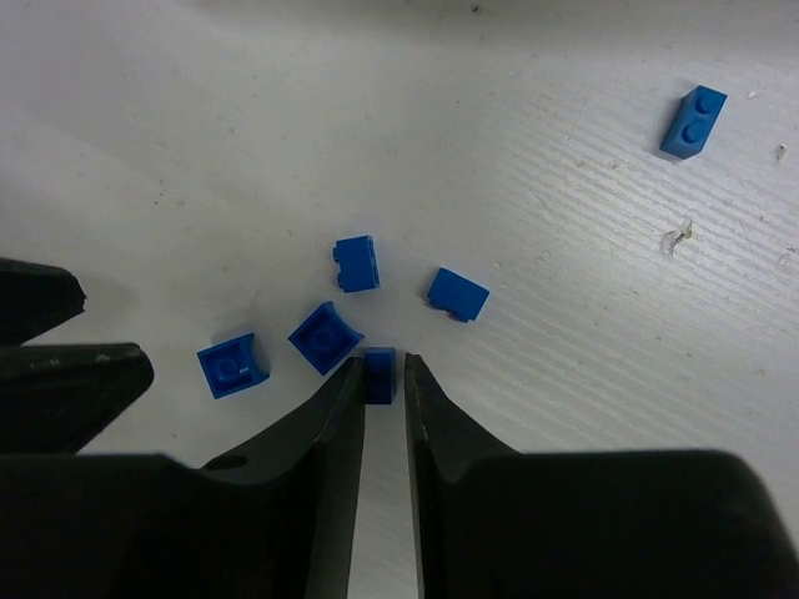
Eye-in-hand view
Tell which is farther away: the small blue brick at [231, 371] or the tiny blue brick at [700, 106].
The small blue brick
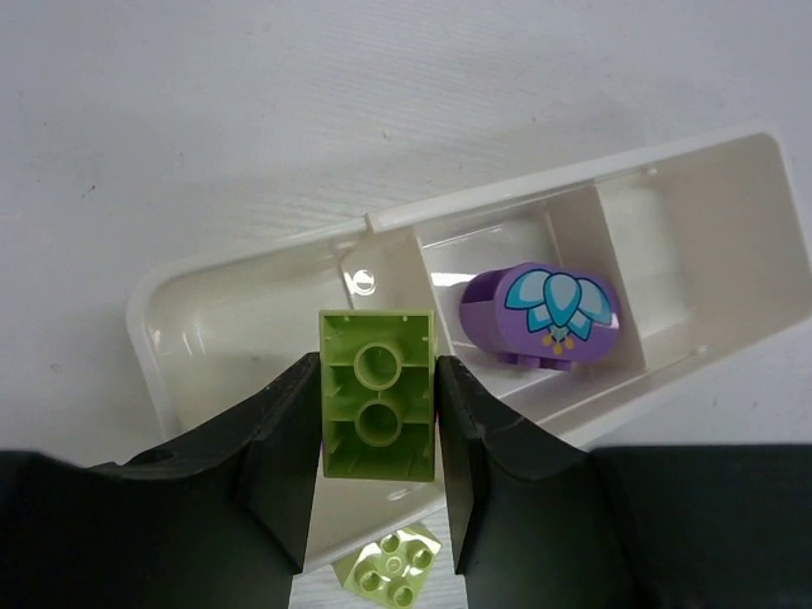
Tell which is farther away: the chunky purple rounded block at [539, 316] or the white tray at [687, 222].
The white tray
